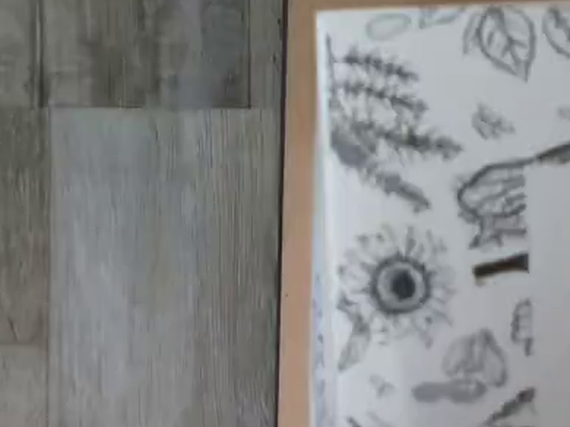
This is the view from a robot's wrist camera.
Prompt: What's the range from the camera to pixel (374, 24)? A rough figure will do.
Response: 11 cm

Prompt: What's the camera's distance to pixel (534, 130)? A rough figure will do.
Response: 11 cm

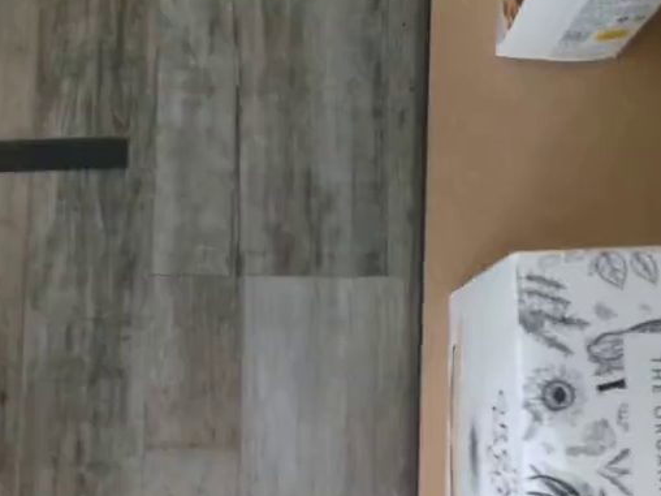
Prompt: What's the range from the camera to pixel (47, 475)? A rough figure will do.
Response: 44 cm

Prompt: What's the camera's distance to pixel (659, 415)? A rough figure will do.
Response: 18 cm

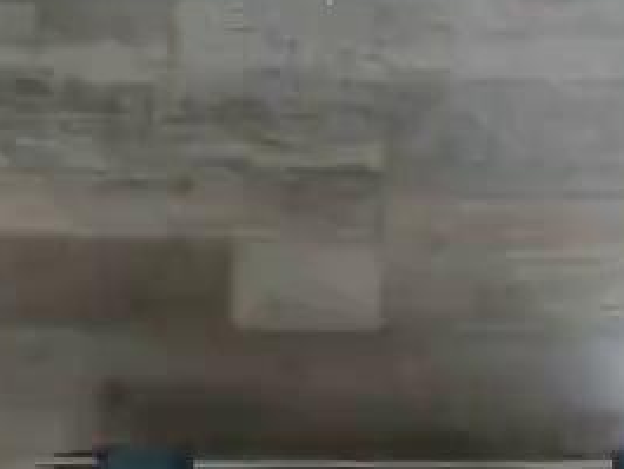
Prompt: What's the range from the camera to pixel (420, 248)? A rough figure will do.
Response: 99 cm

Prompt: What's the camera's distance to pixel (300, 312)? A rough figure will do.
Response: 99 cm

